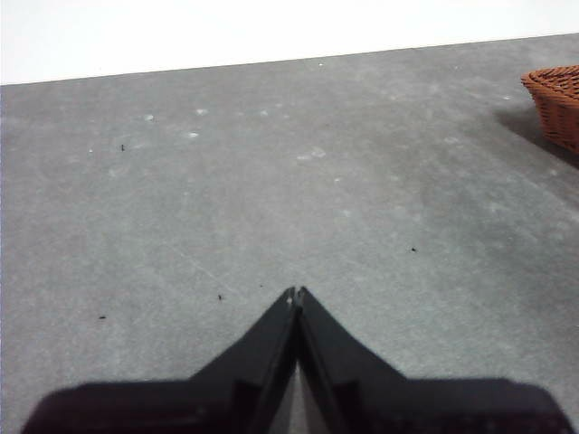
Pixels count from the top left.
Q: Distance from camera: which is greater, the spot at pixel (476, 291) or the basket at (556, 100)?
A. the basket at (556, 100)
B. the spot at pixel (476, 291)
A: A
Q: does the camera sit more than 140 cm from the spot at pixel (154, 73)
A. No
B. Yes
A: A
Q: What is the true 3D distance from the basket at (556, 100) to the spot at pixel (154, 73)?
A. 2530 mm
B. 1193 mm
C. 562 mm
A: C
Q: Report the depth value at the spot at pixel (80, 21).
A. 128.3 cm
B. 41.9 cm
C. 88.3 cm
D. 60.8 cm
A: D
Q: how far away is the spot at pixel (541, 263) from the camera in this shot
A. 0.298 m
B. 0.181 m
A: A
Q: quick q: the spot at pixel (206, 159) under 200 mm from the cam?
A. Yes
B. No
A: B
